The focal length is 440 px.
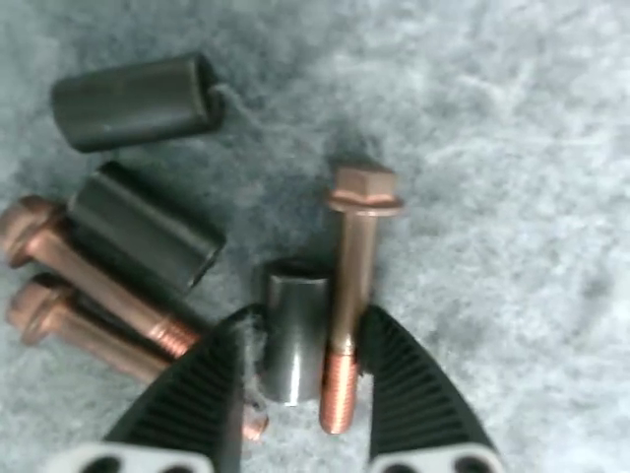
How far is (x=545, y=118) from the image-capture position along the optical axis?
0.11 metres

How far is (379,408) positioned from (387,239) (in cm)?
4.2

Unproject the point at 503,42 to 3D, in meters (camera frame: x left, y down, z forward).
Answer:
(-0.041, -0.044, 0.102)

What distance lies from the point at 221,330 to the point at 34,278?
54 mm

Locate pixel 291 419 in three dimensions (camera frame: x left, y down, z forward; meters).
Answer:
(0.010, 0.053, 0.131)

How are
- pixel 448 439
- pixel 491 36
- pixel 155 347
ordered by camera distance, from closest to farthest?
pixel 448 439 < pixel 491 36 < pixel 155 347

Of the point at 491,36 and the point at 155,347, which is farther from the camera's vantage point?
the point at 155,347

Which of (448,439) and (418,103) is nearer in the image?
(448,439)

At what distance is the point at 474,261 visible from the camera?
0.12m

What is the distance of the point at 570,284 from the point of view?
0.376 feet

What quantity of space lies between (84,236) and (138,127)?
3.8 cm

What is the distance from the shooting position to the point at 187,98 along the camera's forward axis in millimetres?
96

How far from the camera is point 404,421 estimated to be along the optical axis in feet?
0.28

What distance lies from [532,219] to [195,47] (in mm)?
93

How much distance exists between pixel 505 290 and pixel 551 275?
0.01m

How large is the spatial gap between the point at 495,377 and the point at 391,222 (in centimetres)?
5.3

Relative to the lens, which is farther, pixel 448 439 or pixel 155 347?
pixel 155 347

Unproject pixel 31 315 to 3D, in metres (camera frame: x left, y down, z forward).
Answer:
(0.074, 0.020, 0.113)

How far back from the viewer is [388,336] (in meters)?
0.11

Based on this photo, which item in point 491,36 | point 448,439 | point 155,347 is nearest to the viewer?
point 448,439

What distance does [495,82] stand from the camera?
0.10 m

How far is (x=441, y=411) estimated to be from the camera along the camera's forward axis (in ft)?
0.28

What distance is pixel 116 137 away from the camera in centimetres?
10.1
